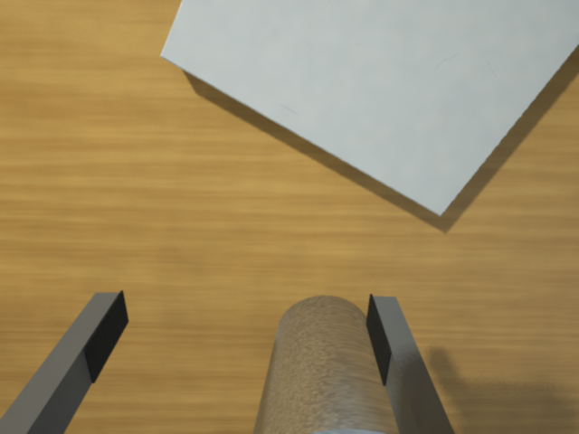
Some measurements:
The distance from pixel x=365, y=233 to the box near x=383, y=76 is 89 mm.
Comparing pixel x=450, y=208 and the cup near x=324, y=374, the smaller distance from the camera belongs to the cup near x=324, y=374.
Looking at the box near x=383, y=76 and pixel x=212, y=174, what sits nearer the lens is the box near x=383, y=76.
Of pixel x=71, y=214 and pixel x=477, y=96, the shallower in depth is pixel x=477, y=96.
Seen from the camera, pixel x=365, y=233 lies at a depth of 221 mm.
